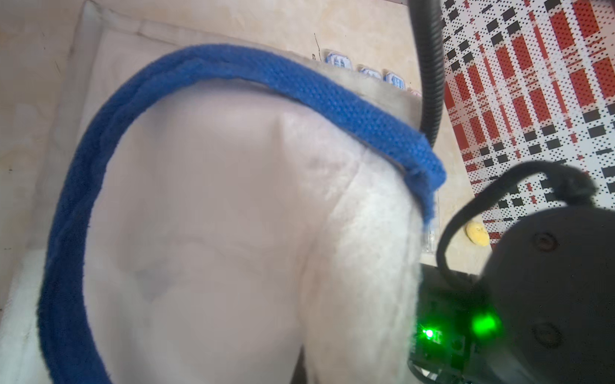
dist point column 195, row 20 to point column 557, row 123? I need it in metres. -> Approx. 0.728 m
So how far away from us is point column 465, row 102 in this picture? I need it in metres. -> Approx. 0.653 m
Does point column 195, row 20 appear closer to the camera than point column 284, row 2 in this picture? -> Yes
